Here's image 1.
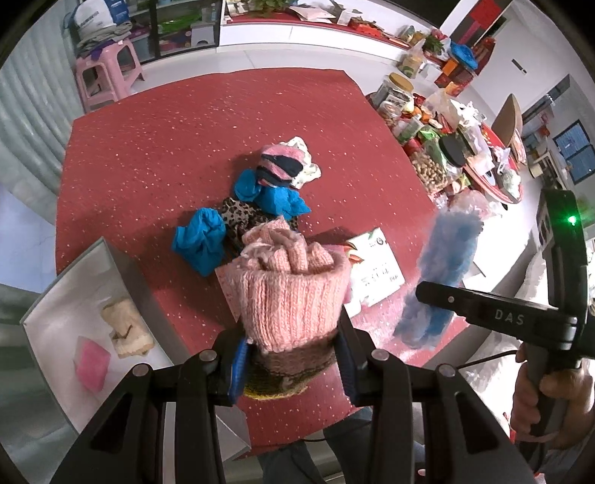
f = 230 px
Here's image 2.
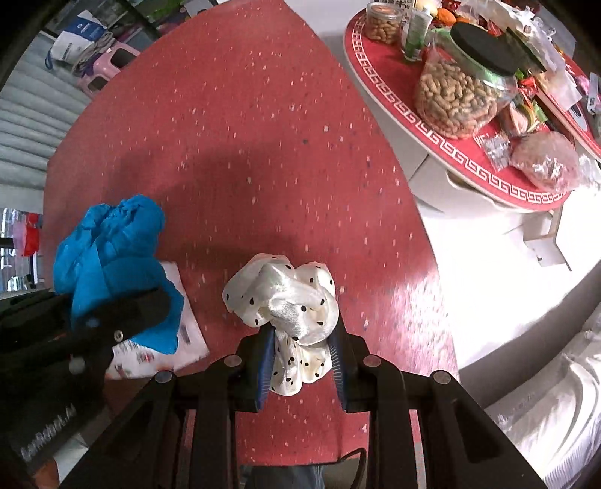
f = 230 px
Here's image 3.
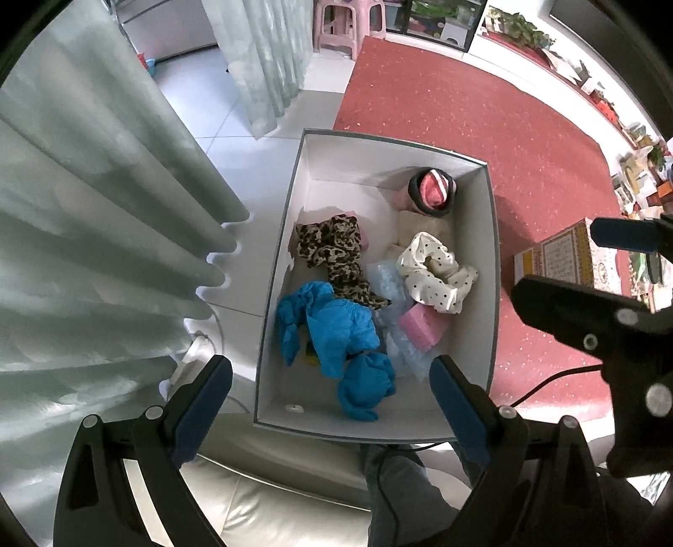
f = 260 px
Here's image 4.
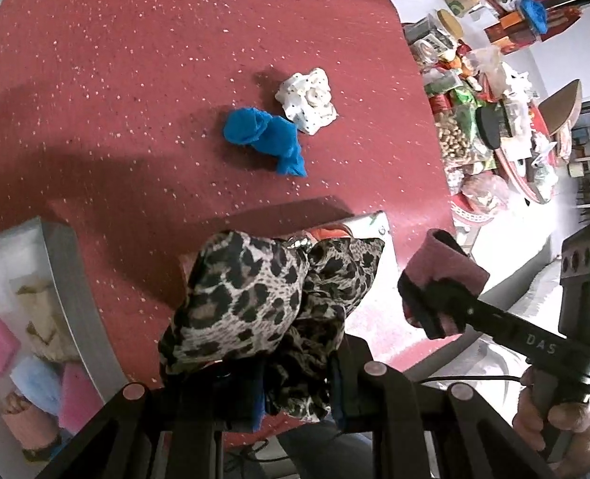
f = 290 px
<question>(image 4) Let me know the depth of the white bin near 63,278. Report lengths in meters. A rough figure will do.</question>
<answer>0.17 meters</answer>
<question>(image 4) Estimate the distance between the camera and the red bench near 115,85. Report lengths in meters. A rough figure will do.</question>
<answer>0.25 meters</answer>
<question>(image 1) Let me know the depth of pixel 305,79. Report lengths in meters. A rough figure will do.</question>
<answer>0.49 meters</answer>
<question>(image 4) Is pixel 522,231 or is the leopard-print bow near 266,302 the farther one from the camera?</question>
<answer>Pixel 522,231</answer>
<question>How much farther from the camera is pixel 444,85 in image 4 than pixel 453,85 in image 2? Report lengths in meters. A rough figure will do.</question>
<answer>0.38 meters</answer>
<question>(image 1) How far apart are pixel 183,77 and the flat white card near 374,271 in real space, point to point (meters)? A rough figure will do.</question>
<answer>1.65 meters</answer>
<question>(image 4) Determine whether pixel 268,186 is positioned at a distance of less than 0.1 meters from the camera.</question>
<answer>No</answer>
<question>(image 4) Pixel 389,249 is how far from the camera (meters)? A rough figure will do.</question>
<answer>0.32 meters</answer>
